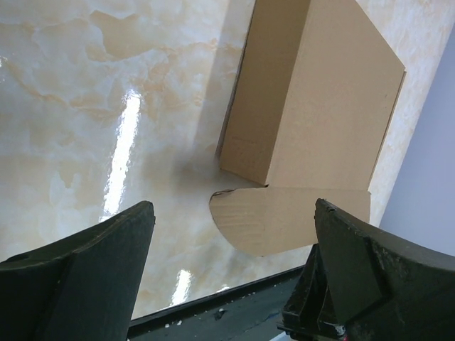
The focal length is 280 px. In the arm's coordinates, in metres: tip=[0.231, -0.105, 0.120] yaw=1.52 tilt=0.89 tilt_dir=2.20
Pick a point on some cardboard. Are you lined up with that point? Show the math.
Cardboard: at (321, 77)
Where the gripper would land if lowered vertically: (141, 161)
Gap right in the image ≈ 0.156 m
Gap up in the image ≈ 0.060 m
Image right, in the arm's axes = (cos(yaw), sin(yaw)) = (cos(1.52), sin(1.52)) = (0.051, 0.999)
Image up, in the arm's axes = (-sin(yaw), cos(yaw)) = (-0.999, 0.051)
Move = gap right × image right + gap up × image up = 0.156 × (0.051, 0.999) + 0.060 × (-0.999, 0.051) = (-0.052, 0.159) m
New position = tip + move = (0.231, -0.105) + (-0.052, 0.159) = (0.179, 0.054) m
Length of the move = √((-0.052)² + 0.159²) = 0.167 m
Lined up (within 0.02 m)? 0.167 ≥ 0.02, so no
